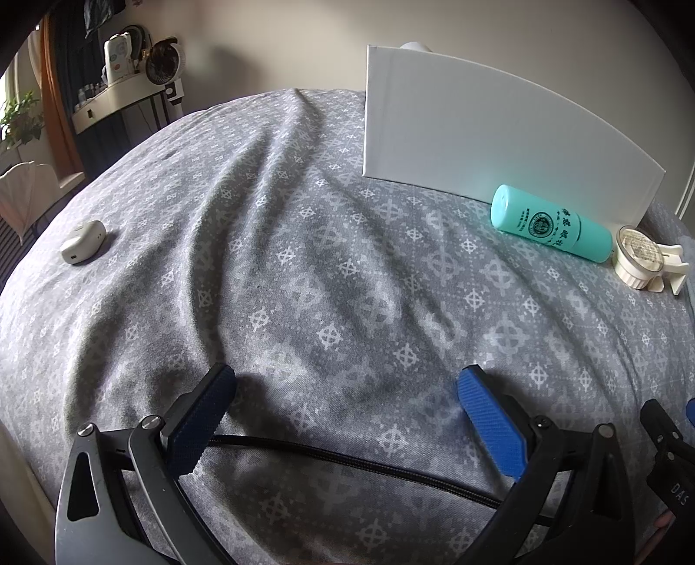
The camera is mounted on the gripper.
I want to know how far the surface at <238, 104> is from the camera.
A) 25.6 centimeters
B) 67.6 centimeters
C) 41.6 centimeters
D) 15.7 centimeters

C

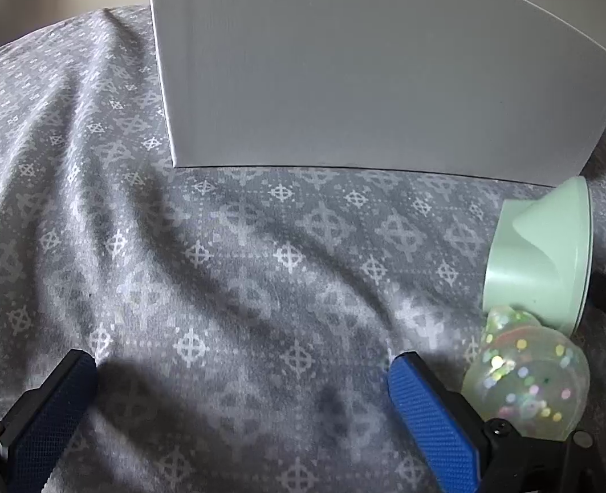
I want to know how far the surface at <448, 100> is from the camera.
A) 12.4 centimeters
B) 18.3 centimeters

B

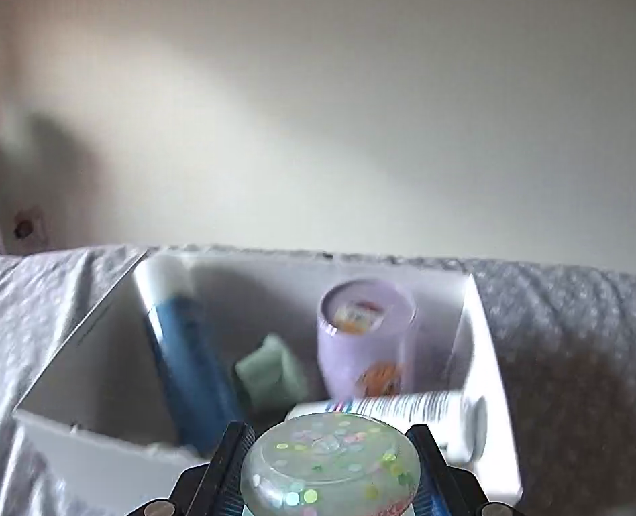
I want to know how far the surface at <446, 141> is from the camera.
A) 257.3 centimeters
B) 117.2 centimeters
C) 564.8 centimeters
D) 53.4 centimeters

B

